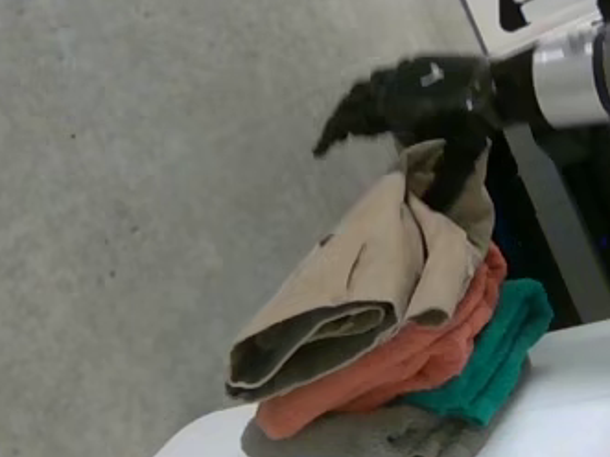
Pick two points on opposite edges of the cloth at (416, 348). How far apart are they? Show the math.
Actual span ≈ 21.4 cm
Edges: (285, 438), (497, 294)
Span in pixels = sqrt((497 - 285)^2 + (438 - 294)^2) = 256 px
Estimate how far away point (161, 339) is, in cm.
92.0
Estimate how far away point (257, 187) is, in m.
1.206
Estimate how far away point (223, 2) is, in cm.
131.0
